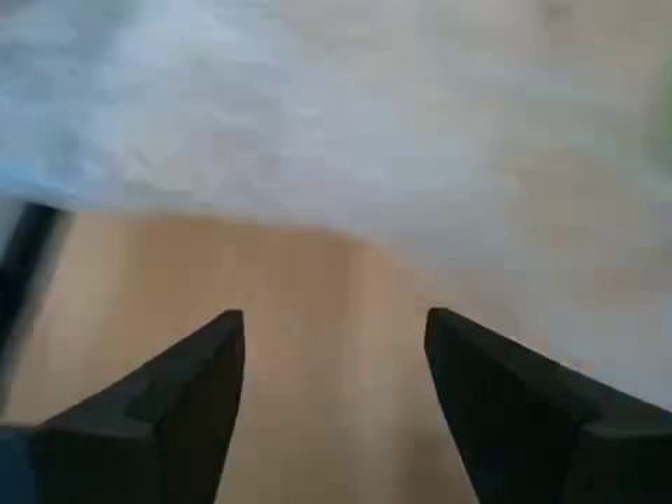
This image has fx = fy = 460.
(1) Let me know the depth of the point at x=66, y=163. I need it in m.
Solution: 0.146 m
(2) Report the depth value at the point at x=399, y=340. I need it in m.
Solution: 0.118 m
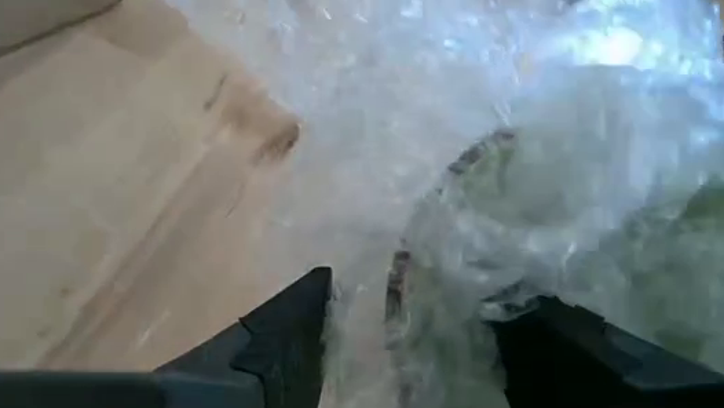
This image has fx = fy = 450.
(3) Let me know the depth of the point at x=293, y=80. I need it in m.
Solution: 0.249 m
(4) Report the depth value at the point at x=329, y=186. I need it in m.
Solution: 0.217 m
